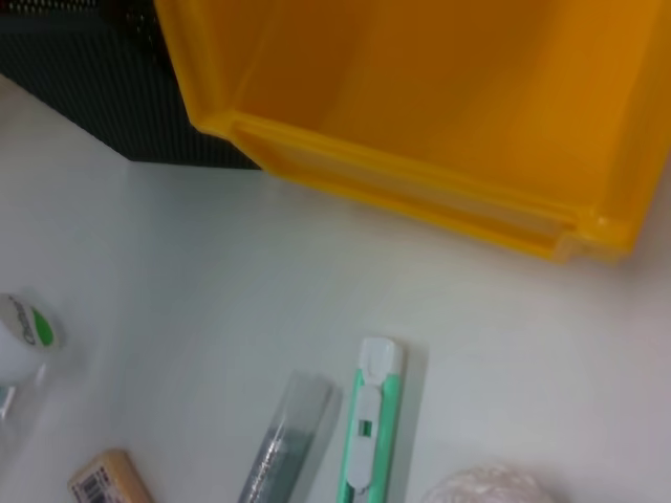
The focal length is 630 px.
What is the true 3D distance from pixel (367,294) to the knife @ (369,420) (millimeters)?
Answer: approximately 47 mm
What distance is the knife @ (369,420) from the camera at (millimeters)?
Answer: approximately 213 mm
Which is further into the scene, pixel (182,25) or pixel (104,437)?
Answer: pixel (104,437)
Need depth of pixel (324,82) from the camera. Measure in millimeters.
Answer: approximately 249 mm
I need the actual distance from pixel (467,114) to pixel (324,82), not the on-screen one. Measure in millimeters.
Answer: approximately 57 mm
Can you tell if pixel (367,294) is more than 120 mm away from the camera? Answer yes or no.
Answer: yes
depth from camera for pixel (467,114)
Measure in millimeters.
Answer: approximately 240 mm
